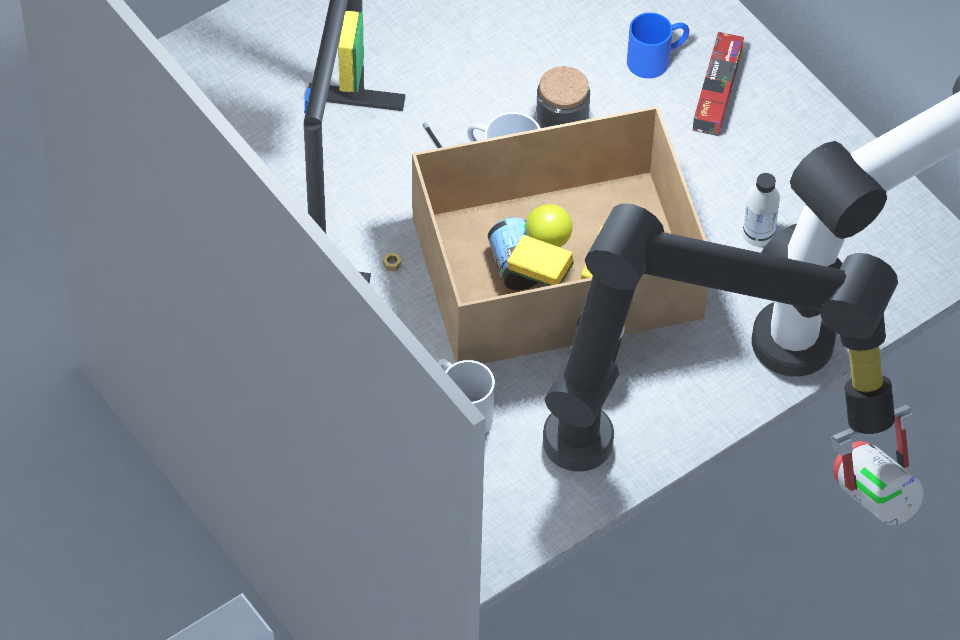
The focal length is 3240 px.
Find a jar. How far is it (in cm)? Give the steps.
Position in the image: (881, 484)
Opposite edges: (853, 462), (915, 512)
Size in pixels = √((915 − 853)² + (512 − 462)²) = 80 px
Real size ≈ 11.4 cm
Distance = focal length × real size ÷ size in pixels = 3240 × 11.4 ÷ 80 = 461.7 cm
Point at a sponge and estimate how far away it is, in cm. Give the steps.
Position in the image: (540, 261)
Opposite edges: (513, 252), (568, 271)
Size in pixels = √((568 − 513)² + (271 − 252)²) = 58 px
Real size ≈ 9.3 cm
Distance = focal length × real size ÷ size in pixels = 3240 × 9.3 ÷ 58 = 519.5 cm
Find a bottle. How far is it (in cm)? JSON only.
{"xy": [761, 211], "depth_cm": 509.9}
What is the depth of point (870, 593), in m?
5.733
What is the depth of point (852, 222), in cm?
475.9
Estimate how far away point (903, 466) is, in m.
4.670
